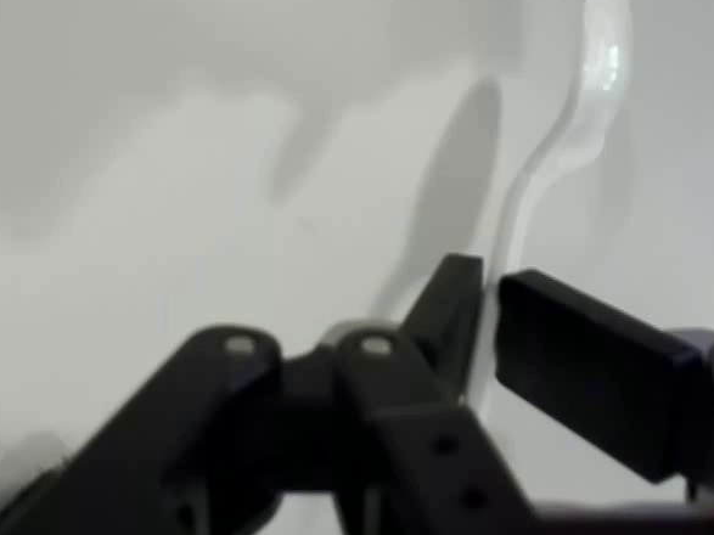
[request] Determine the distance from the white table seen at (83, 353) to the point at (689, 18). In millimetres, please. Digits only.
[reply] 202
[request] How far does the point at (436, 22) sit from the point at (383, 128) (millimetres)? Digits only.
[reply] 34
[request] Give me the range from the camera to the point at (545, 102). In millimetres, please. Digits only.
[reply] 261
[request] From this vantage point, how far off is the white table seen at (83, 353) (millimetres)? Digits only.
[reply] 238
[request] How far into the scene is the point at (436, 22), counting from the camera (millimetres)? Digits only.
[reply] 250
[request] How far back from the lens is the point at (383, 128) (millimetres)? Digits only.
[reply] 250
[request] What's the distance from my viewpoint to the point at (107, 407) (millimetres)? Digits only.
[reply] 241
